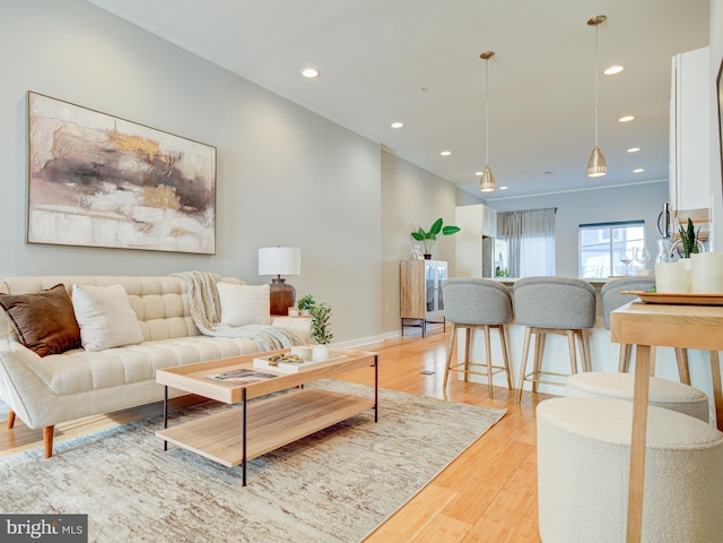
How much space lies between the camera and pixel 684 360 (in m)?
2.23

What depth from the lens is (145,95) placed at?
10.8 ft

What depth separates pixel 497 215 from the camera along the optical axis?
31.7 ft

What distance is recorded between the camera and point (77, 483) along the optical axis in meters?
1.74

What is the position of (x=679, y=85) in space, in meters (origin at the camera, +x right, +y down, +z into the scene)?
(2.02, -1.18, 2.54)

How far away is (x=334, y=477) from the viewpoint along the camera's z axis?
72.2 inches

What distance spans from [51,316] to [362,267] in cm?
380

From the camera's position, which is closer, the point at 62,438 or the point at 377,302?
the point at 62,438

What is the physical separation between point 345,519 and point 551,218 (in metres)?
9.03

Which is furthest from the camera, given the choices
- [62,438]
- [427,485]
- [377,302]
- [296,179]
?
[377,302]

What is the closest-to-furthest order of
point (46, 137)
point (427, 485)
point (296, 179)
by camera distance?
point (427, 485), point (46, 137), point (296, 179)

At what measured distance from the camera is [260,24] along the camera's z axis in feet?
10.7

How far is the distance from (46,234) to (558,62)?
14.6ft

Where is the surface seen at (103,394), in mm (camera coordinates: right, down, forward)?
(-1397, 664, 2174)

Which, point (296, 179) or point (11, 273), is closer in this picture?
point (11, 273)

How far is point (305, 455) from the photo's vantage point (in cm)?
207

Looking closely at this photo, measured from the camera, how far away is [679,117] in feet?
8.30

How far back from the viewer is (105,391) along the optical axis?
2184 mm

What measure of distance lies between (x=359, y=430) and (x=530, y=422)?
3.62 feet

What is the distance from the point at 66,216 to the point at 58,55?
1.12 metres

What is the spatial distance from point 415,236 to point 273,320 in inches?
157

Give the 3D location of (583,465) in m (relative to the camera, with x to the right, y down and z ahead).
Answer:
(0.64, 0.56, 1.15)
